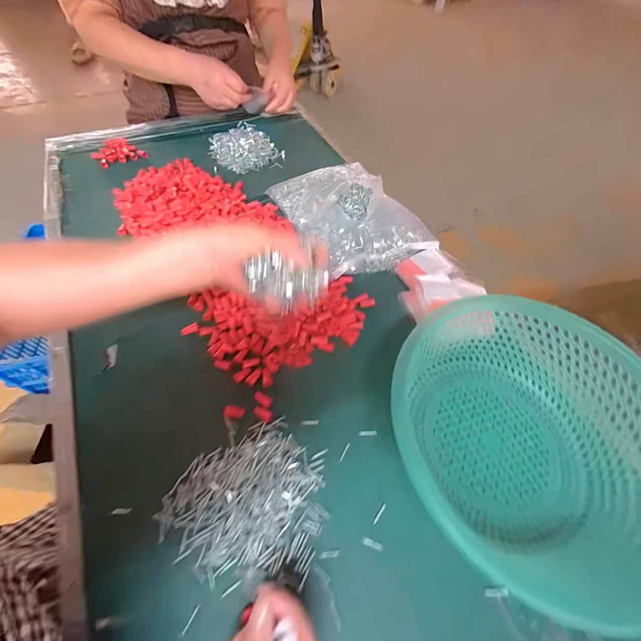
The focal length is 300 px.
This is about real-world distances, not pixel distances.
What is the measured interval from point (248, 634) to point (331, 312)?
0.320m

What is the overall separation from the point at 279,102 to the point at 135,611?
37.29 inches

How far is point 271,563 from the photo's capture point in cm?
28.4

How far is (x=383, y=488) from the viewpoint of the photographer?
12.71 inches

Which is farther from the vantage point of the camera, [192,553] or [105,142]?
[105,142]

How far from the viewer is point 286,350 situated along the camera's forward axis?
15.90 inches

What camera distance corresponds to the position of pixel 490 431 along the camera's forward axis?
360 millimetres

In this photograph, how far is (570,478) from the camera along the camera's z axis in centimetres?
33.5

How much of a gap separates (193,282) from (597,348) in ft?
1.427

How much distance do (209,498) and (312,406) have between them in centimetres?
14.2

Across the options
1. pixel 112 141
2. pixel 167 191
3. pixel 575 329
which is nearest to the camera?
pixel 575 329

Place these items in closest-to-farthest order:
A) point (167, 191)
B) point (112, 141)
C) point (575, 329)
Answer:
point (575, 329) → point (167, 191) → point (112, 141)

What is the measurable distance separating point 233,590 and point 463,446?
0.277 metres

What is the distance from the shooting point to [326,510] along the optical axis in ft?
1.017

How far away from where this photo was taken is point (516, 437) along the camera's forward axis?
358mm

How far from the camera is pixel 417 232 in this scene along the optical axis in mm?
508

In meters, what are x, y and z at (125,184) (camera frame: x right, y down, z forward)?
(-0.383, -0.268, 0.592)

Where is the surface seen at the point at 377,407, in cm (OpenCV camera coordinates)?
(7.0, 10.7, 36.9)

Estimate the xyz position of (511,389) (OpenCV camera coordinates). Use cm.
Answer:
(25.1, 9.1, 39.5)

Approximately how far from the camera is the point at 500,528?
0.990 feet

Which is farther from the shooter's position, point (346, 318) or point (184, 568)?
point (346, 318)

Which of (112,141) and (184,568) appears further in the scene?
(112,141)

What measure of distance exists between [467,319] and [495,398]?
117 mm
